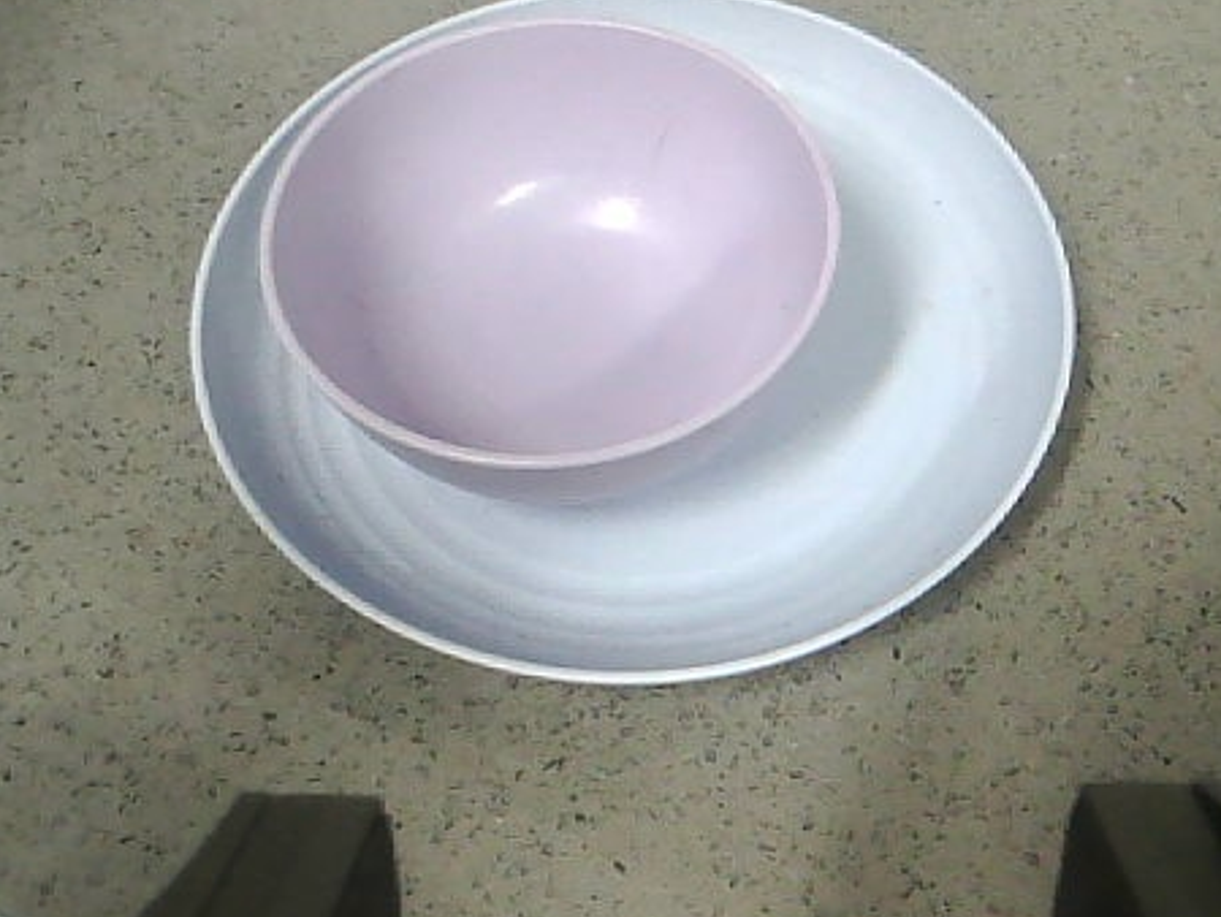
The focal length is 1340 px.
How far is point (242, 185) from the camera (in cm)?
36.2
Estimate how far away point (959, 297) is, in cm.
37.2
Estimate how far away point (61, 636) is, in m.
0.33
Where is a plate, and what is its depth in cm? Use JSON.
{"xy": [880, 459], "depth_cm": 34.9}
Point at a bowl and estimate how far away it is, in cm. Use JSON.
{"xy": [549, 242], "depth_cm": 37.6}
